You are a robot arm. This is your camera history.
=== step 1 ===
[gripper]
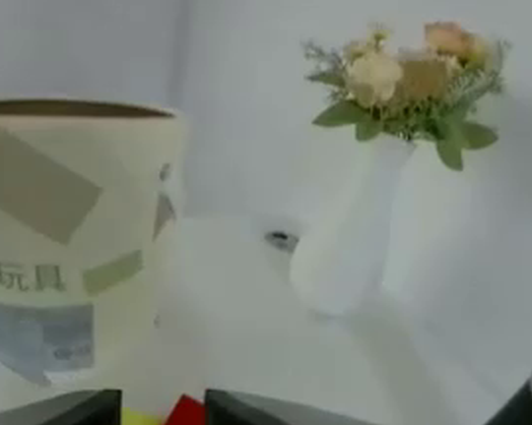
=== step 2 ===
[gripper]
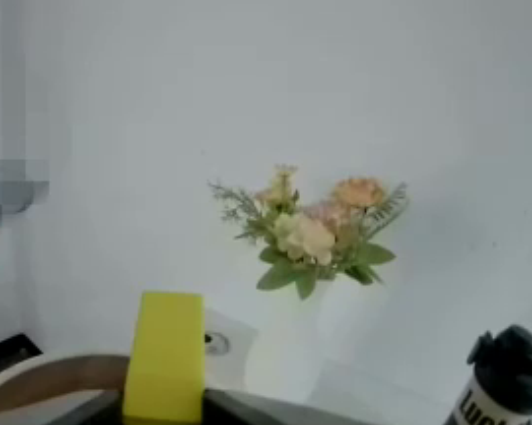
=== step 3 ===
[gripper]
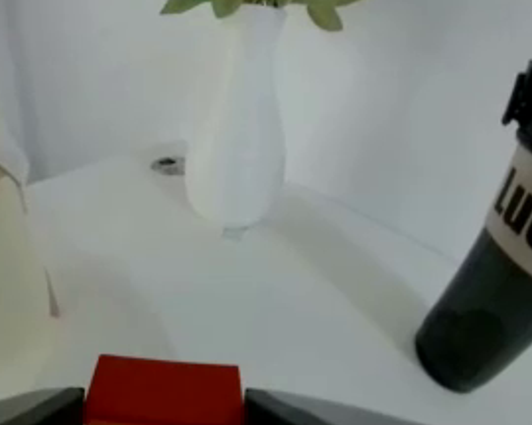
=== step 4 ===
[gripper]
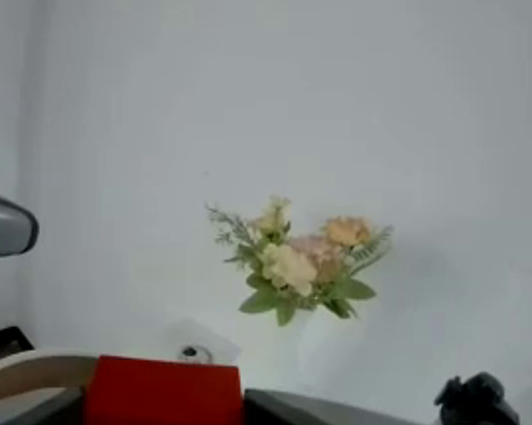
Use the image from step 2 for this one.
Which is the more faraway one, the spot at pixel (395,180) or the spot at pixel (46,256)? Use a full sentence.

Checking the spot at pixel (395,180) against the spot at pixel (46,256), the farther from the camera turns out to be the spot at pixel (46,256).

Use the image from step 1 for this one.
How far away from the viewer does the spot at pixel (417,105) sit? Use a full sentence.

The camera's distance to the spot at pixel (417,105) comes out to 25.9 cm.

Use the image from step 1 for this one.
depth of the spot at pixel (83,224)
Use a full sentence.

The depth of the spot at pixel (83,224) is 11.9 cm.

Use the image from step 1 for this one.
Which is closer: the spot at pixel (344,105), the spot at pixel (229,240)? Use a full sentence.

Comparing the spot at pixel (344,105) and the spot at pixel (229,240), the smaller distance from the camera belongs to the spot at pixel (344,105).

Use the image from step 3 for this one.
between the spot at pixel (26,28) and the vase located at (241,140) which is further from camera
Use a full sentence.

Of the spot at pixel (26,28) and the vase located at (241,140), the more remote from the camera is the spot at pixel (26,28).

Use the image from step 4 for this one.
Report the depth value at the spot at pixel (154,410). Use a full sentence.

The depth of the spot at pixel (154,410) is 8.2 cm.

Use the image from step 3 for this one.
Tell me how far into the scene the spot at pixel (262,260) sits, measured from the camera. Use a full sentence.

The range from the camera to the spot at pixel (262,260) is 27.5 cm.

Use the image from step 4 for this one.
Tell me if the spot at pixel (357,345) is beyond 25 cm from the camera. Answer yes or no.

Yes

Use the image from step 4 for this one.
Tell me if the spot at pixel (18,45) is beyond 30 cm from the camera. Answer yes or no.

Yes

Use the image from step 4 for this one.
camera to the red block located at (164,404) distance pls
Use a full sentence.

The distance between the lens and the red block located at (164,404) is 8.5 cm.

